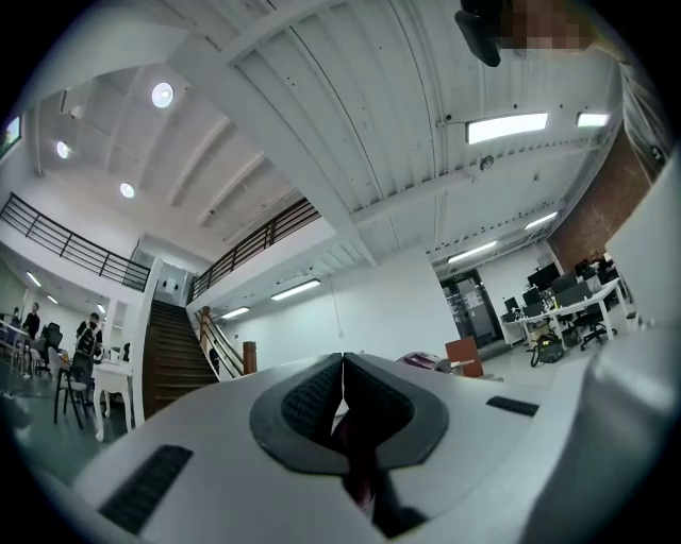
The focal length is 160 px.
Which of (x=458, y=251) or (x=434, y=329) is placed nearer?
(x=434, y=329)

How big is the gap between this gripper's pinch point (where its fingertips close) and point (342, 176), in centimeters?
182.2

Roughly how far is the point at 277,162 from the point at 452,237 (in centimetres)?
342.1

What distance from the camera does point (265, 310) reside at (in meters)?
4.016

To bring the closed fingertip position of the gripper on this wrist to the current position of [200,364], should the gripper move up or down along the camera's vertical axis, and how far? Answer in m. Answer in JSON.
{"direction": "down", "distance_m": 1.675}

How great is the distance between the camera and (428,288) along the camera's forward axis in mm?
2542

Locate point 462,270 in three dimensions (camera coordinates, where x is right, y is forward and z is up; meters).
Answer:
(3.507, 3.956, 0.126)

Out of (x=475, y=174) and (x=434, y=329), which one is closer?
(x=475, y=174)

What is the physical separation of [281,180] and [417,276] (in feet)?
16.321

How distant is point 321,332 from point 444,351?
7.289ft

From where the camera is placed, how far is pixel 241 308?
3563 millimetres

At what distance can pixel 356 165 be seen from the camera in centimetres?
146.2

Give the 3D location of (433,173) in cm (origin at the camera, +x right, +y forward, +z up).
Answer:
(114.4, 160.9, 123.7)

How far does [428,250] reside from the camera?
3.252 m

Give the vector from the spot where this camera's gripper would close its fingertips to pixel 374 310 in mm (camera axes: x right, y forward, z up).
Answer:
(609, 2707, -596)

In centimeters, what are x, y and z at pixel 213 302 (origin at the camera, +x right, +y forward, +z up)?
(-298.0, 320.8, -65.2)

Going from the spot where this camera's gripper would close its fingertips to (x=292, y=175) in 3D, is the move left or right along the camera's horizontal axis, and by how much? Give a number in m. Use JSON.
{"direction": "left", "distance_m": 0.414}

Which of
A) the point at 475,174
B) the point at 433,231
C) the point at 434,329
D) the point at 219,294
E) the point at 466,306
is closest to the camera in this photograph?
the point at 475,174

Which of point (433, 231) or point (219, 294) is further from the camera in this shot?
point (219, 294)

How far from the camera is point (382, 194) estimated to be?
1.845m

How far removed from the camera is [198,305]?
11.611 ft

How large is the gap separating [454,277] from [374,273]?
3.506 meters

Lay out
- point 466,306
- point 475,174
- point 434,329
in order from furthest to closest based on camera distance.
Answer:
point 466,306 → point 434,329 → point 475,174

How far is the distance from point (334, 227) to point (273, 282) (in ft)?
6.868

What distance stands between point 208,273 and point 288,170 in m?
4.758

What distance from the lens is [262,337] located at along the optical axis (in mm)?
3776

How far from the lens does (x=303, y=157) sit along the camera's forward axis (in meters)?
1.160
